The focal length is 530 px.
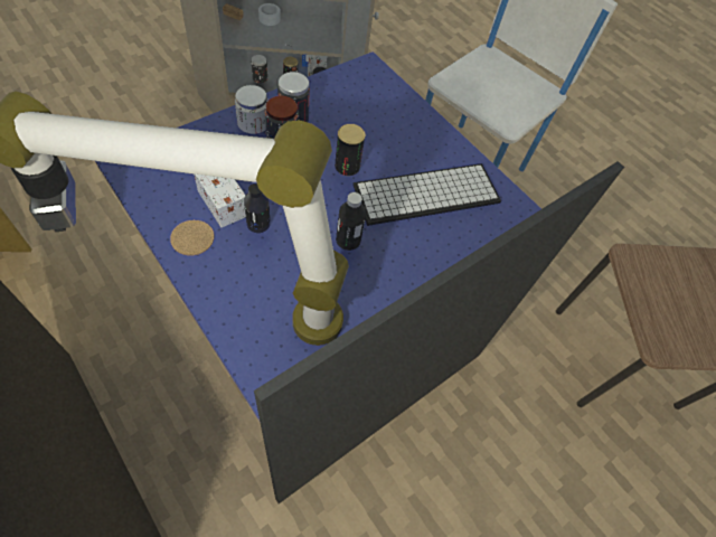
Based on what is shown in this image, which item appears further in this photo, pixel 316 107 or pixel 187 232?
pixel 316 107

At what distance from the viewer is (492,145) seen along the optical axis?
8.574ft

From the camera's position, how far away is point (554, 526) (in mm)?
1715

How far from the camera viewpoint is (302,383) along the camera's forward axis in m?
0.84

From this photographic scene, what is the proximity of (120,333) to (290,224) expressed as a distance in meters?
1.37

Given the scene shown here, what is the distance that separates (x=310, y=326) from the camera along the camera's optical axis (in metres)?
1.07

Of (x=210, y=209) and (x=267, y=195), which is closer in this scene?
(x=267, y=195)

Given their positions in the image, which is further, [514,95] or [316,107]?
[514,95]

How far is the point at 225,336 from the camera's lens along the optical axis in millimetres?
1089

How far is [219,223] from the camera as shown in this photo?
121.8cm

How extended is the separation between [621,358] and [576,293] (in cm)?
33.6

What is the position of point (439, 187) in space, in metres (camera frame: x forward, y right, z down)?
(1.341, 0.206, -0.206)

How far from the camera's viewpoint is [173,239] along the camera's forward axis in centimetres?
119.4

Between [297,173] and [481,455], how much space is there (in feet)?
4.78

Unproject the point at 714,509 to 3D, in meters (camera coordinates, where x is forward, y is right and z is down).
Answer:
(1.795, 1.212, 0.820)

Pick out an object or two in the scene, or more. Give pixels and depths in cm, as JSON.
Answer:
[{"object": "box", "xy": [222, 198], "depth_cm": 118.3}, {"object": "jar", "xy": [251, 109], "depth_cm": 132.2}, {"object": "can", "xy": [349, 149], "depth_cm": 126.6}, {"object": "keyboard", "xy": [426, 194], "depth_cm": 132.5}]

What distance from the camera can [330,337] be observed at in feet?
3.54

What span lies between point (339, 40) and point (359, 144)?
1.43 metres
